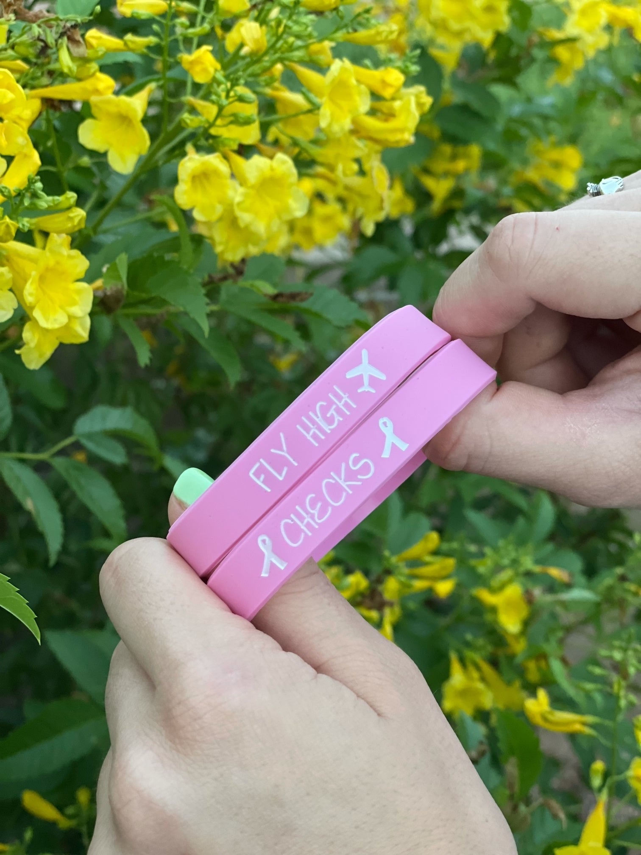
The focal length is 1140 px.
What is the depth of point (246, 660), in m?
0.391
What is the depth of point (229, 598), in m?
0.410
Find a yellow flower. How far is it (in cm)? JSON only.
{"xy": [118, 129], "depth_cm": 49.3}
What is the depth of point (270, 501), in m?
0.405
